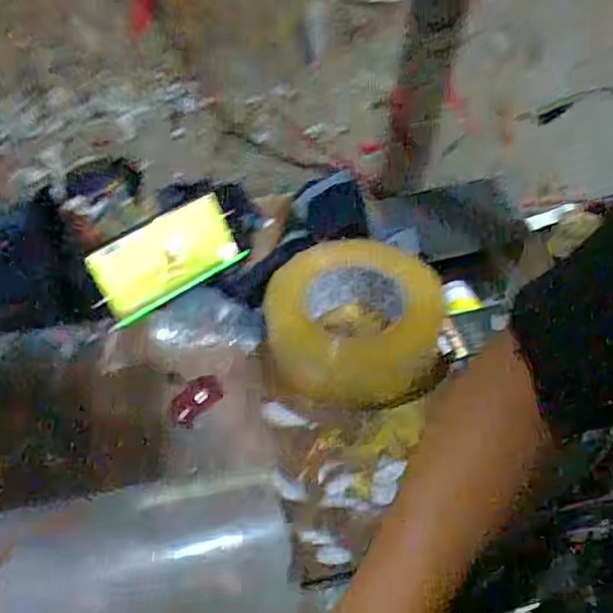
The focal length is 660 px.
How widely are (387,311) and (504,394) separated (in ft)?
0.671

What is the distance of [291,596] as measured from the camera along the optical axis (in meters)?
0.422

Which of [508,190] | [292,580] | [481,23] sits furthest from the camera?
[508,190]

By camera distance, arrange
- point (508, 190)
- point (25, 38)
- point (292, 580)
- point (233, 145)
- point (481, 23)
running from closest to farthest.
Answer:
point (292, 580)
point (25, 38)
point (481, 23)
point (233, 145)
point (508, 190)

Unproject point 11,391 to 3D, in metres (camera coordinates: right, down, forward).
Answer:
(-0.234, 0.067, 0.520)

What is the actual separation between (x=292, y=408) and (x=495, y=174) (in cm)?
38.2

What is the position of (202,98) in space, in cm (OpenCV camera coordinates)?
(-9.3, -18.5, 58.6)

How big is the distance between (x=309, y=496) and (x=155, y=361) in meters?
0.169

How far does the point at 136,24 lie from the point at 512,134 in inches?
15.79

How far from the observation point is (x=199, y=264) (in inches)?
23.16

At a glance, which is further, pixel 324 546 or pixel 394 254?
pixel 394 254

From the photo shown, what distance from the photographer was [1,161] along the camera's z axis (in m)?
0.598

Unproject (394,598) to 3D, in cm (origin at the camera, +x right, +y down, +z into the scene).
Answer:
(4.9, 16.2, 36.4)

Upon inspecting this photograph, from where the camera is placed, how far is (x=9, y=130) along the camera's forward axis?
579mm

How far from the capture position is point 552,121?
0.706m

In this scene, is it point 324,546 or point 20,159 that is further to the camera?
point 20,159

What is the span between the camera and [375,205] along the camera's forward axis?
2.333 feet

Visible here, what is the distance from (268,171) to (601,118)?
14.56 inches

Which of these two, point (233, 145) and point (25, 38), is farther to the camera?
point (233, 145)

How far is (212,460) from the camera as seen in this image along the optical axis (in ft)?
1.570

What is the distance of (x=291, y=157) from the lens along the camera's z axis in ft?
2.177

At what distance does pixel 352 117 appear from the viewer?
25.14 inches

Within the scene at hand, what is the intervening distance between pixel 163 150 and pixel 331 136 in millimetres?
165
